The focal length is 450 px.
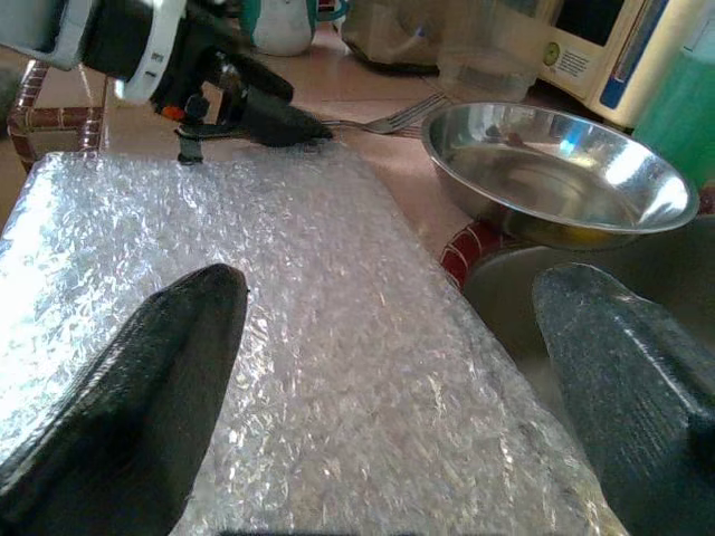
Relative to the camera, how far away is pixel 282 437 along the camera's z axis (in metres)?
0.134

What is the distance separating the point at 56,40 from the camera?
0.208 m

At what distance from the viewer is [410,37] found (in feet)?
1.353

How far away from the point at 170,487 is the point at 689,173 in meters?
0.369

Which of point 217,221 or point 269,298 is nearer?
point 269,298

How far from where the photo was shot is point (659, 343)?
6.5 centimetres

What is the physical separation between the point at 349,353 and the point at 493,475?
59 millimetres

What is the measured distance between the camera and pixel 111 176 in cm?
23.2

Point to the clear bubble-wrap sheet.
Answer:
(325, 313)

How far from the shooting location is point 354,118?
352 millimetres

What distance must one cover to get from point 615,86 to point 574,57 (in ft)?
0.159

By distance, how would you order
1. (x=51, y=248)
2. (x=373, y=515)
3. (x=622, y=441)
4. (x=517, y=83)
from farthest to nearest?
(x=517, y=83) > (x=51, y=248) > (x=373, y=515) > (x=622, y=441)

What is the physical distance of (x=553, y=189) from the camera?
0.299 meters

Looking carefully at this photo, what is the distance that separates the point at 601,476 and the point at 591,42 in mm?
377

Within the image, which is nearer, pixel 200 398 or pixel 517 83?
pixel 200 398

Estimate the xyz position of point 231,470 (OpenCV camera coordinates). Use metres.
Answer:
(-0.035, 0.059, 0.125)

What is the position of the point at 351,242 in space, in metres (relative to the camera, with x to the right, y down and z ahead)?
(-0.003, -0.009, 0.206)

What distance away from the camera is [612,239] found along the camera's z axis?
220 millimetres
